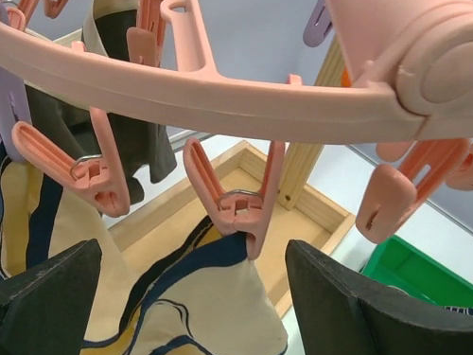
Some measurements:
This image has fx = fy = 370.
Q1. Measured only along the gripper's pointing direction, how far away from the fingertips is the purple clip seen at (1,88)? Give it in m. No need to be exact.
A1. 0.06

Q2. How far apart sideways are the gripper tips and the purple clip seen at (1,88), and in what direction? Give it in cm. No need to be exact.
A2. left by 8

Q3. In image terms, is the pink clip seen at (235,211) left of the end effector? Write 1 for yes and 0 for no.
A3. 0

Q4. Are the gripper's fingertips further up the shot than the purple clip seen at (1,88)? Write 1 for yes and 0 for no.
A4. 0

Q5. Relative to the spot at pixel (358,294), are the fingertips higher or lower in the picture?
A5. higher

